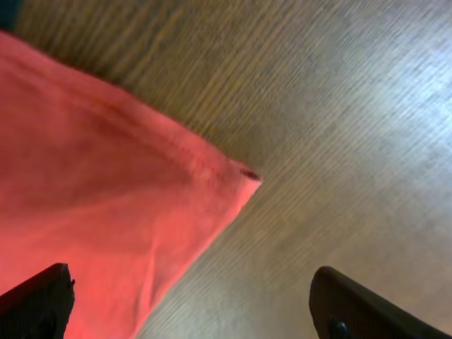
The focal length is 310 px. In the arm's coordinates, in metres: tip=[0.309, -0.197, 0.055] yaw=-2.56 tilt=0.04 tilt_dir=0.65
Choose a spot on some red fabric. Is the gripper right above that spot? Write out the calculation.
Red fabric: pixel (50, 174)
Going straight down, the gripper lands at: (196, 191)
Error right in the picture ≈ -0.071 m
Error up in the picture ≈ 0.007 m
Picture right, in the arm's axes = (cos(yaw), sin(yaw)) = (cos(-2.56), sin(-2.56)) = (-0.836, -0.549)
Picture up, in the arm's axes = (-sin(yaw), cos(yaw)) = (0.549, -0.836)
Move = error right × picture right + error up × picture up = -0.071 × (-0.836, -0.549) + 0.007 × (0.549, -0.836) = (0.063, 0.033) m
Target = tip + move = (0.309, -0.197) + (0.063, 0.033) = (0.372, -0.164) m
Distance to move = √(0.063² + 0.033²) = 0.071 m
Lined up (within 0.02 m)? 0.071 ≥ 0.02, so no
